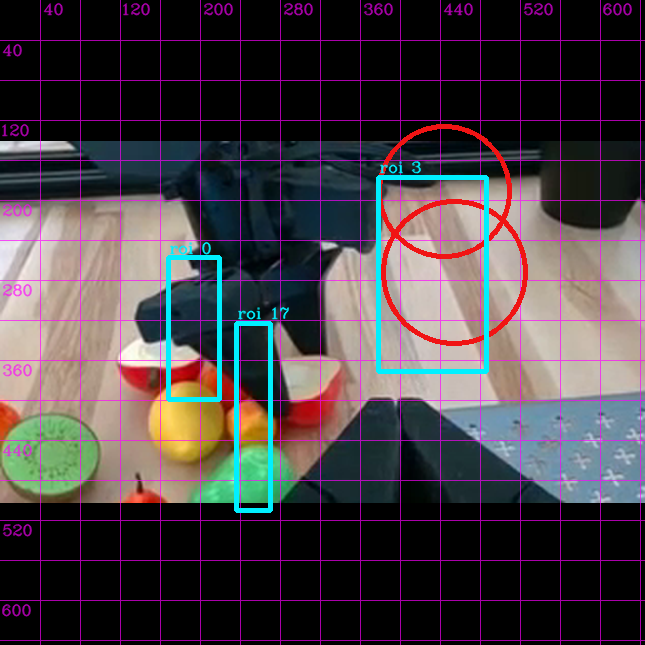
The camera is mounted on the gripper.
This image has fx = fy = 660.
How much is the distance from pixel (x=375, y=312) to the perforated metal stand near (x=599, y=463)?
Just about 30.0 cm.
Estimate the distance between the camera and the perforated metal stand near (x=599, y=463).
22.1 cm.
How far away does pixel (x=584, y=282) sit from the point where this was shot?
Looks like 54.3 cm.
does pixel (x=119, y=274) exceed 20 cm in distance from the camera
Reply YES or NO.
YES.
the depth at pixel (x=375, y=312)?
Estimated at 51.1 cm.
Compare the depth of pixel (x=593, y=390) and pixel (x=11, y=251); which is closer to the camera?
That's pixel (x=593, y=390).
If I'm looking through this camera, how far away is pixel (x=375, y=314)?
Estimated at 50.9 cm.
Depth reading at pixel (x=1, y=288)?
53.8 cm from the camera.
